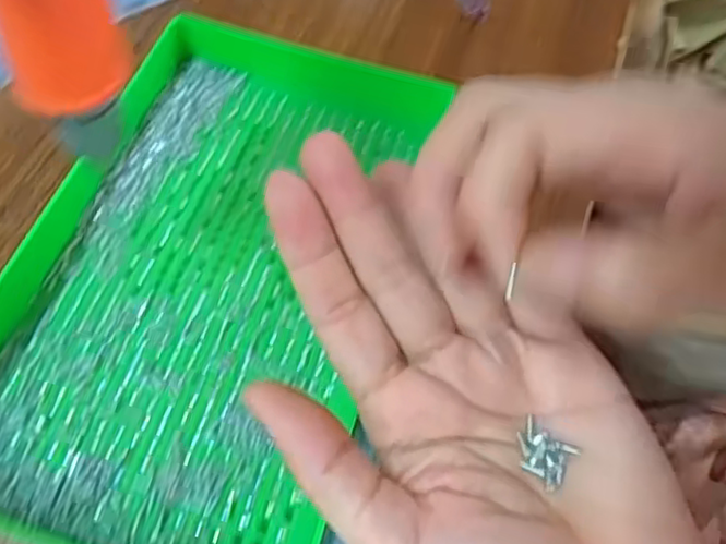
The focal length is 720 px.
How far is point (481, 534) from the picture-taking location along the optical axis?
18.7cm

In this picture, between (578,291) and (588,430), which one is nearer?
(578,291)

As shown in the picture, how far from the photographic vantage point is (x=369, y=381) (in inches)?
8.23

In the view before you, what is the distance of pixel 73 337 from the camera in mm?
287

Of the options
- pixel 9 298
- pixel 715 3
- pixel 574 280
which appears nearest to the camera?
pixel 574 280

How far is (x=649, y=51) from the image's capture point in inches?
25.77

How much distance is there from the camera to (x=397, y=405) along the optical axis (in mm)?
208

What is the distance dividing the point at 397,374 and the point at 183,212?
0.513 feet

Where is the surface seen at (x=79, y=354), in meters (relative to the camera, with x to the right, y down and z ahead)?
(-0.114, 0.033, 0.283)

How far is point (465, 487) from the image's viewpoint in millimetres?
196

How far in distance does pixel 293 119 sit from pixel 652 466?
234mm

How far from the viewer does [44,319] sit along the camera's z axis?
0.944 feet

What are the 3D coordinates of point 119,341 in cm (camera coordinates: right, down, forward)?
(-9.9, 2.8, 28.8)

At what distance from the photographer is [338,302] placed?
0.681 feet

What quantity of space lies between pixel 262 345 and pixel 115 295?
0.07 m

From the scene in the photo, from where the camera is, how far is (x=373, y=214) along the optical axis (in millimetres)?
204

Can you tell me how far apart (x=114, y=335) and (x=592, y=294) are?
19.2 centimetres

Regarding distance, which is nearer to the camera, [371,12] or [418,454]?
[418,454]

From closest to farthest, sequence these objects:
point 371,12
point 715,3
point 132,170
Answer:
point 132,170, point 371,12, point 715,3

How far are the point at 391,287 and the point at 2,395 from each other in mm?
165

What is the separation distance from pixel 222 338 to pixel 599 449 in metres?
0.15

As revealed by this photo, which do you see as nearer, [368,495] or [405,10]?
[368,495]

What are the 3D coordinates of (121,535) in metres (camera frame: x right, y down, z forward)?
(-0.085, 0.092, 0.254)
